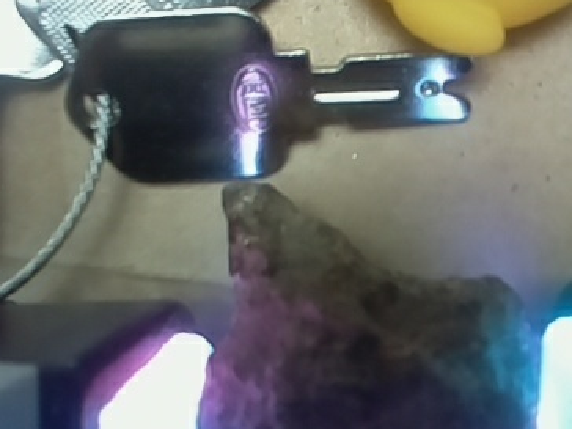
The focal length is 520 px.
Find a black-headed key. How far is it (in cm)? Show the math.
Pixel: (211, 104)
Opposite edges: (68, 100), (448, 86)
Span in the image = sqrt((448 - 68)^2 + (100 - 86)^2) = 380 px
Actual span: about 4.8 cm
Depth = focal length * actual span / span in the image = 520 * 4.8 / 380 = 6.6 cm
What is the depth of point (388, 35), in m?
0.07
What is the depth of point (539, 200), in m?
0.07
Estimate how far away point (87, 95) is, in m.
0.06
